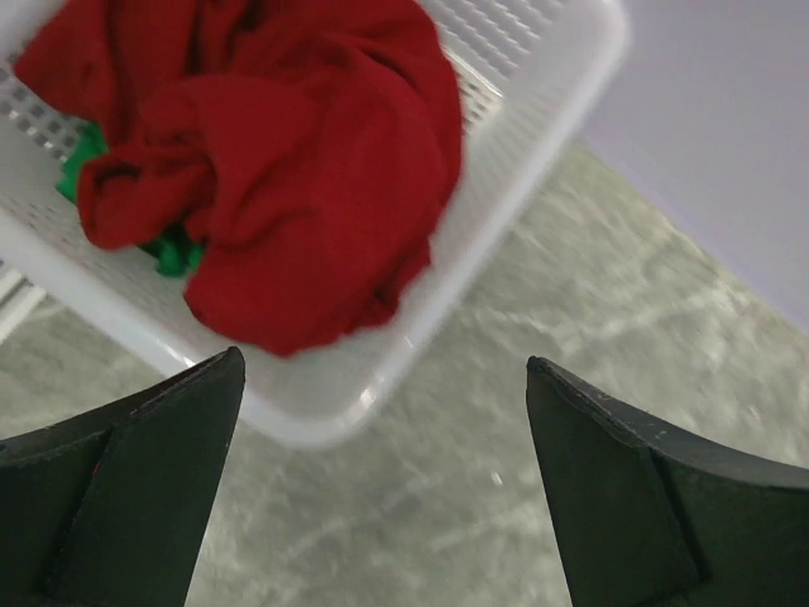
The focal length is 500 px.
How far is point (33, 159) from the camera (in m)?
0.275
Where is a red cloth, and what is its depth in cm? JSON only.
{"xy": [285, 127], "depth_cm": 23.5}
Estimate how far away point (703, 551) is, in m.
0.061
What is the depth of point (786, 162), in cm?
34.1
